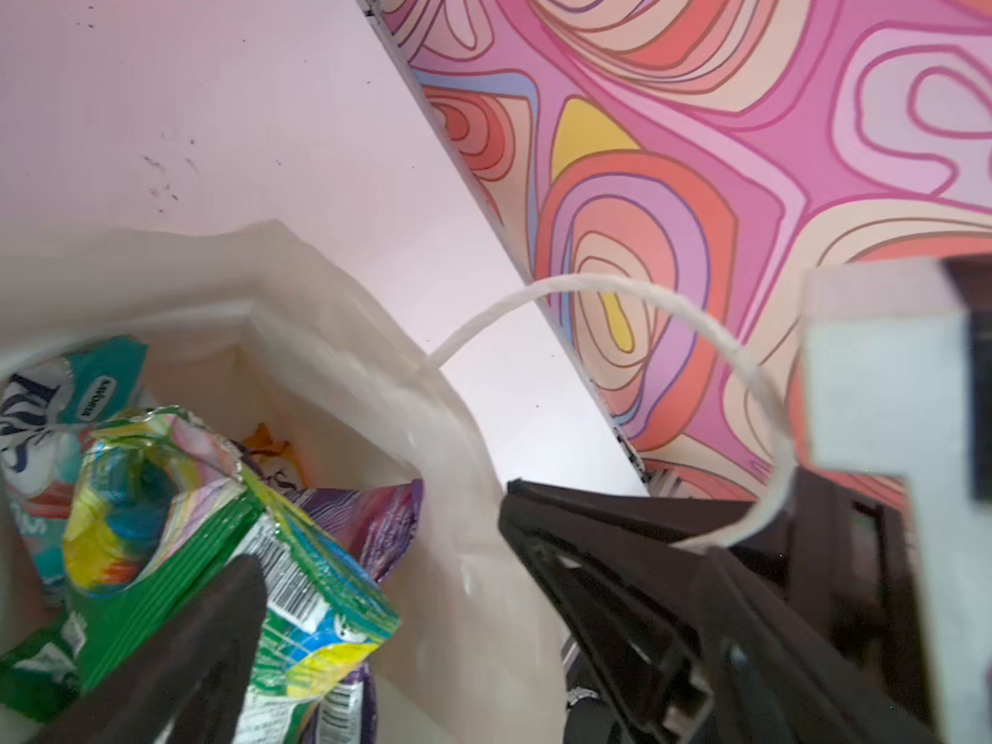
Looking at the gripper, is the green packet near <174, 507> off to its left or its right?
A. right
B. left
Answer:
B
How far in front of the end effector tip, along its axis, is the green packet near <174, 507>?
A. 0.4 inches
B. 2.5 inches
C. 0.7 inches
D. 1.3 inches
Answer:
B
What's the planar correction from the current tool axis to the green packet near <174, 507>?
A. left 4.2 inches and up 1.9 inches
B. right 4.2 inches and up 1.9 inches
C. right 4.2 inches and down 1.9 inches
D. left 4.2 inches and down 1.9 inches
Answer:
D
